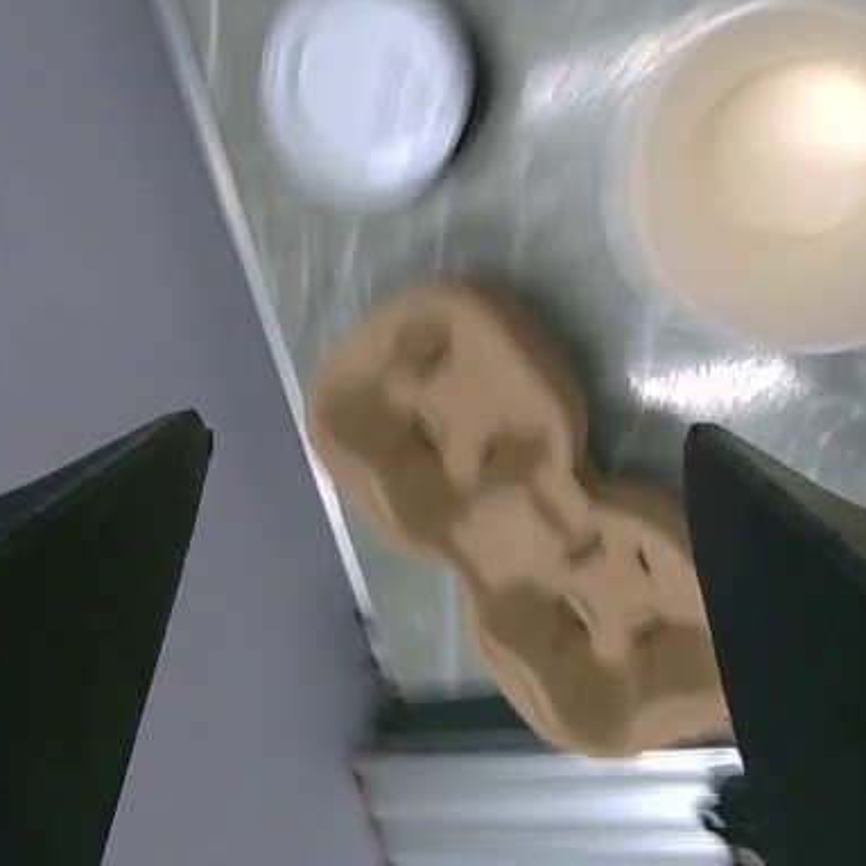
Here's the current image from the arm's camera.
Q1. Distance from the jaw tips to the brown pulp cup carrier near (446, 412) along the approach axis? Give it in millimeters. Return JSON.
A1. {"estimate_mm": 148}

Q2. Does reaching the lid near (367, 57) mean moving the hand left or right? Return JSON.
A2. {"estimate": "left"}

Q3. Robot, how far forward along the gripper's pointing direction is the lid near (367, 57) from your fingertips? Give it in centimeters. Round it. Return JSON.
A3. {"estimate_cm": 25}

